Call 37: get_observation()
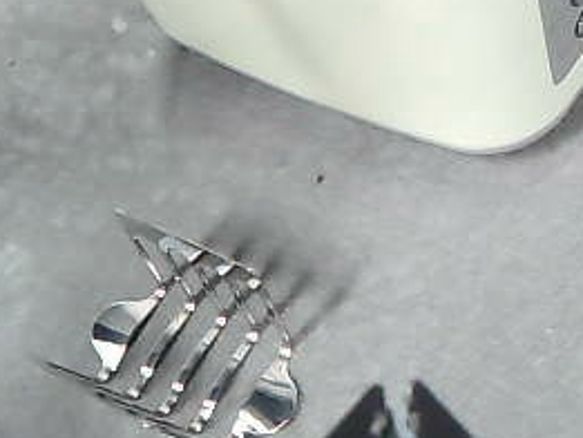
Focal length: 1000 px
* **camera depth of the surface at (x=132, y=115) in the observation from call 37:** 55 centimetres
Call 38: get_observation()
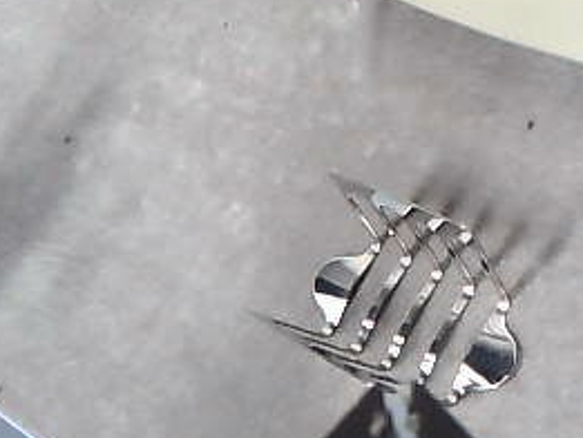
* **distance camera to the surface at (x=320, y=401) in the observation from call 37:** 44 centimetres
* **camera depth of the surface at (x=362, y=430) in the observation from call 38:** 11 centimetres
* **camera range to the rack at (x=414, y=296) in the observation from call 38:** 46 centimetres
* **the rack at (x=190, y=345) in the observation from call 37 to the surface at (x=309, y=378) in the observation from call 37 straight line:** 6 centimetres
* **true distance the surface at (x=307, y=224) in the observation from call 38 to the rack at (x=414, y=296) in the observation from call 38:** 8 centimetres
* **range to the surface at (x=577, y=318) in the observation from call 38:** 42 centimetres
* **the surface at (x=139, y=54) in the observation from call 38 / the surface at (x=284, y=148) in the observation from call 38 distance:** 14 centimetres
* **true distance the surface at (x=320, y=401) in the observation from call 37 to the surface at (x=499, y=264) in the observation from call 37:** 10 centimetres
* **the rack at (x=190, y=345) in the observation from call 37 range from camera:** 48 centimetres
